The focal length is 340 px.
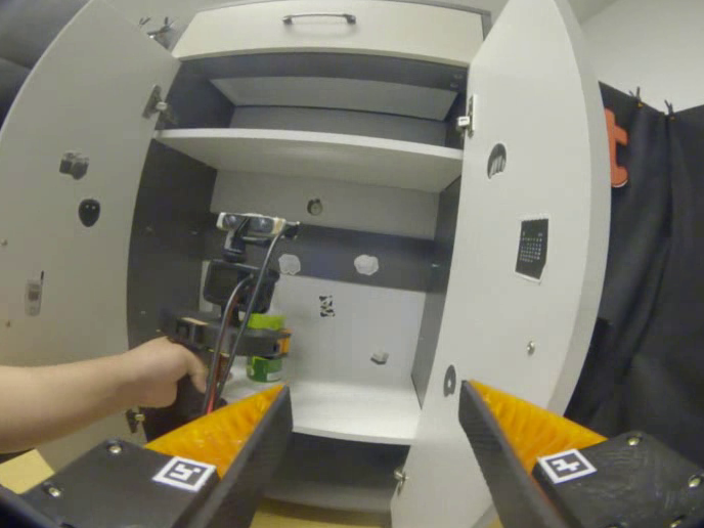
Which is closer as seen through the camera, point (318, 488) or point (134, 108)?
point (134, 108)

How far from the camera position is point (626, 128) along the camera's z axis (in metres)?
0.640

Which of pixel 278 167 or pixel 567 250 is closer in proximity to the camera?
pixel 567 250

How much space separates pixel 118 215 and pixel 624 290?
1.140 metres

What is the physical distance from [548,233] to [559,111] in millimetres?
89

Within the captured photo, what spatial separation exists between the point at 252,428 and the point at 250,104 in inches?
28.52

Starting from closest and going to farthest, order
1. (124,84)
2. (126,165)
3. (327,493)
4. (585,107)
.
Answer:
(585,107) → (124,84) → (126,165) → (327,493)

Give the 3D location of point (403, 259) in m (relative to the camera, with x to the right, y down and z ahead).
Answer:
(0.101, -0.010, 0.632)

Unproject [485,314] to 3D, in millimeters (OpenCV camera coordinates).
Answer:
(110, 49, 253)

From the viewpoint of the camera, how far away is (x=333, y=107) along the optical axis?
24.42 inches

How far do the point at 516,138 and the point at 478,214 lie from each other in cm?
10.4

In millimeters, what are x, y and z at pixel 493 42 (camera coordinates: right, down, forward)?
(153, -277, 256)

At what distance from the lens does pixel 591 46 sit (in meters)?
1.011

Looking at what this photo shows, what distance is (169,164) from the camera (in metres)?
0.463

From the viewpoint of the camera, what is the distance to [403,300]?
0.642 m

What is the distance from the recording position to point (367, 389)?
0.601 m

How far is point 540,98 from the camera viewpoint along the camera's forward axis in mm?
173

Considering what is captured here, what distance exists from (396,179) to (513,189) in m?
0.343

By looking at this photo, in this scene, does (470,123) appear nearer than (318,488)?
Yes

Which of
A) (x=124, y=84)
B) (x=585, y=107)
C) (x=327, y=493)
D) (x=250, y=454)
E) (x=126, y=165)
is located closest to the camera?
(x=250, y=454)

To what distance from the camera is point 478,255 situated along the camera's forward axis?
0.960 ft

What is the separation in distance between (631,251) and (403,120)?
0.742 meters

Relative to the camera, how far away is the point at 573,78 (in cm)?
12.8
